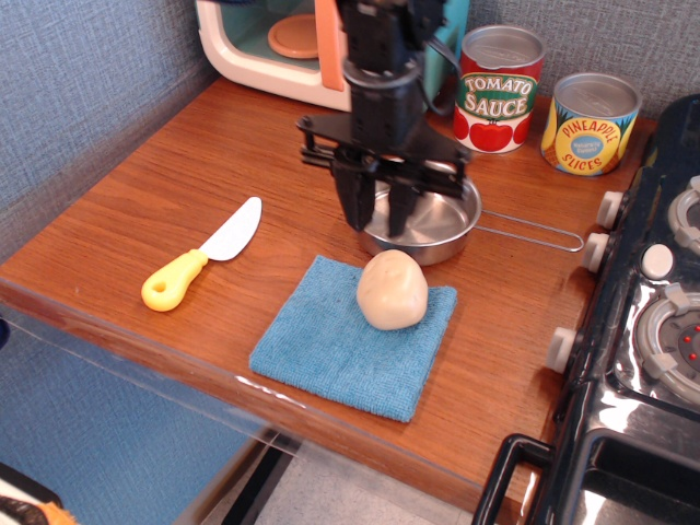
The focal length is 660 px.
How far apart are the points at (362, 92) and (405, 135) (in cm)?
3.7
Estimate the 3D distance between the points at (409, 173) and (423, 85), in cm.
5.1
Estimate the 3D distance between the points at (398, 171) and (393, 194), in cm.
1.3
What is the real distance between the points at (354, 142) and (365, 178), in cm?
3.7
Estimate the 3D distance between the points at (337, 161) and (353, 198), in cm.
2.6
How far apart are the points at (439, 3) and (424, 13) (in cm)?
1.8
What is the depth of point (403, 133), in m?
0.362
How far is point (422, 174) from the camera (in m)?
0.378
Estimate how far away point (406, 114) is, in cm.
35.8
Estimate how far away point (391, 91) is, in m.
0.332
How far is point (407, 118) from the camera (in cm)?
36.3
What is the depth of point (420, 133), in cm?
37.4
